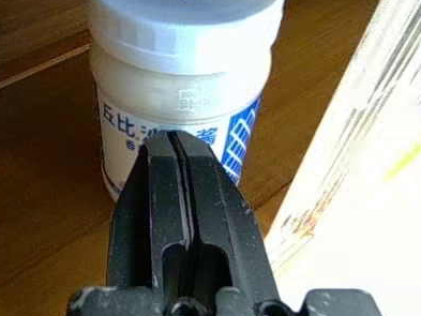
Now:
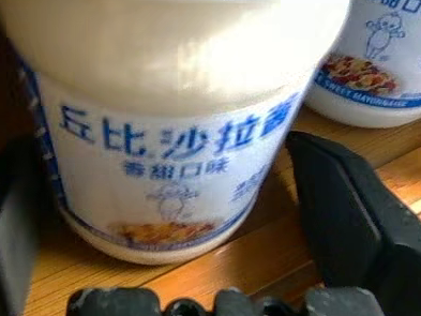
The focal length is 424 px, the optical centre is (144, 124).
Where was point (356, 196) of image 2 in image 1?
on the gripper
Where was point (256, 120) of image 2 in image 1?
moved
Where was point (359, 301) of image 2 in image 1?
on the gripper
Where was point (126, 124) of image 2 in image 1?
moved
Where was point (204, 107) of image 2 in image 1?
moved
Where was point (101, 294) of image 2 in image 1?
on the gripper
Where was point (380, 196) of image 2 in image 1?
on the gripper
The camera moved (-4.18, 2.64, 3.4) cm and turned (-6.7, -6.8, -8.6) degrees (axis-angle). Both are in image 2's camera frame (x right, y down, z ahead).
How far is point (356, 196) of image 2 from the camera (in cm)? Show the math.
Same point in image 1: it moves with the camera, so can't triangulate
Depth by eye ≈ 8.1 cm
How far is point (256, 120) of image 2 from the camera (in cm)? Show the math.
Same point in image 1: it moved, so can't triangulate
Depth by eye ≈ 6.7 cm
